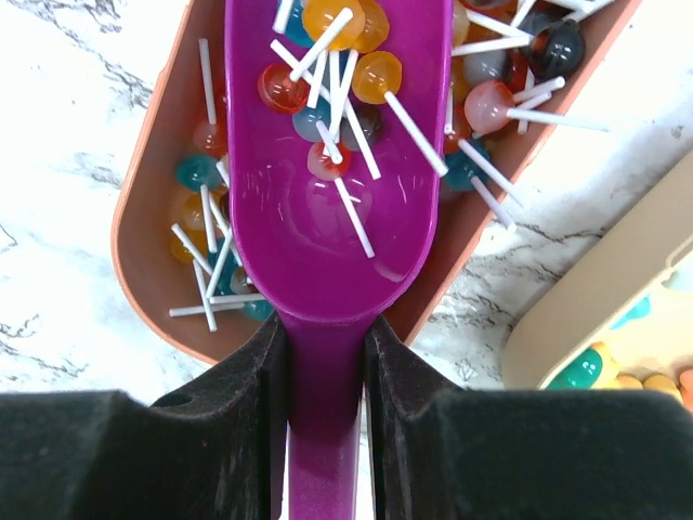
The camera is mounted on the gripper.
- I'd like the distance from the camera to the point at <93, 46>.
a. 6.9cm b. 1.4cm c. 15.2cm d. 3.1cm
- c.
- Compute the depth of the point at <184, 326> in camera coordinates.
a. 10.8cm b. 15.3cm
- b.
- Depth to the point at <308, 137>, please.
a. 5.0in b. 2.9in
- a.
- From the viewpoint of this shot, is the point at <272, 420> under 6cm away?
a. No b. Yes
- a.
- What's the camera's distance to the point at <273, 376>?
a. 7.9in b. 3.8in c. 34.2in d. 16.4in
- b.
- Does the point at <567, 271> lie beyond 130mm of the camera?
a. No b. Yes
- b.
